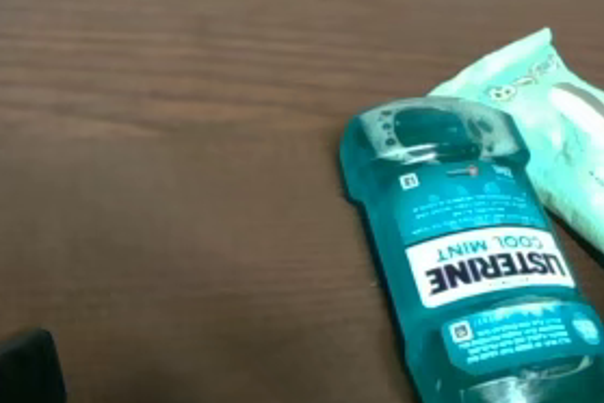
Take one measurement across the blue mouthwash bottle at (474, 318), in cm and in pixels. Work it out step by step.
Real size ≈ 6.1 cm
Endpoints: (404, 346), (573, 280)
Size in pixels = √((573 − 404)² + (346 − 280)²) = 181 px
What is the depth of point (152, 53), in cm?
33.0
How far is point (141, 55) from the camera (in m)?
0.327
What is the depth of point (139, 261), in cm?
25.0
